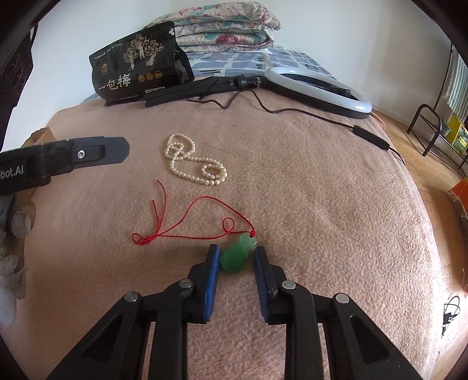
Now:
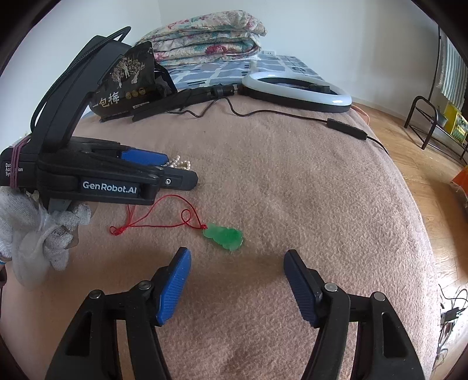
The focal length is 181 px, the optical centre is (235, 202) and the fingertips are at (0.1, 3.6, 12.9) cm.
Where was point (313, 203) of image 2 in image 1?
[355, 214]
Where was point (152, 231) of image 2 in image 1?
[193, 244]
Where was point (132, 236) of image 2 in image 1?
[166, 248]
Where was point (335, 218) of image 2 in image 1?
[374, 230]
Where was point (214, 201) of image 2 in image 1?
[262, 209]
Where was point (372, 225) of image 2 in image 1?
[400, 237]
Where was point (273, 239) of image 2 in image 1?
[326, 250]
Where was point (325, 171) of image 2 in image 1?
[361, 181]
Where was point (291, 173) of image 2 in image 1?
[333, 181]
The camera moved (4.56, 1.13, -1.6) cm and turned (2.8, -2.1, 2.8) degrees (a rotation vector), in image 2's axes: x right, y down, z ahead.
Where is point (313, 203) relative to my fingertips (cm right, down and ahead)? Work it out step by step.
In image 1: (355, 214)
Lens distortion: too large to triangulate
Estimated depth: about 14.9 cm
Right of the camera: about 6.9 cm
Down from the camera: about 0.0 cm
Offset = (right, down, depth) - fingertips = (6.9, 0.0, 14.9) - (0.1, 3.6, 12.9) = (6.8, -3.6, 2.0) cm
Would closing now pinch that exact spot? no
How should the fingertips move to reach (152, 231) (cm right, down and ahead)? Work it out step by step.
In image 1: (193, 244)
Lens distortion: too large to triangulate
Estimated depth: about 14.1 cm
Right of the camera: about -7.0 cm
Down from the camera: about 2.5 cm
Offset = (right, down, depth) - fingertips = (-7.0, 2.5, 14.1) - (0.1, 3.6, 12.9) = (-7.1, -1.1, 1.2) cm
Would closing now pinch that exact spot? no
